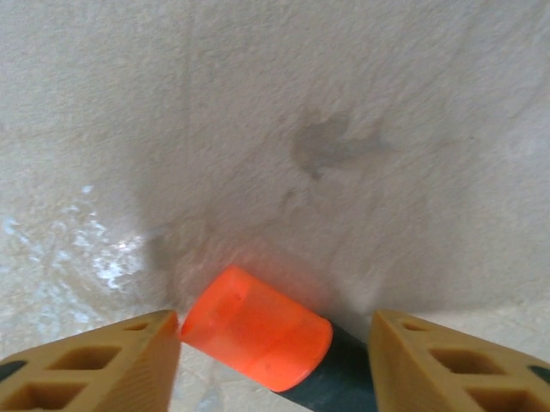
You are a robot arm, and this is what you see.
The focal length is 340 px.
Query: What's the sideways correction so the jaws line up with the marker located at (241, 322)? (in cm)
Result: 0.8 left
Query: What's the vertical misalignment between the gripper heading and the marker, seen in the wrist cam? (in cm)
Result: 0.9 up
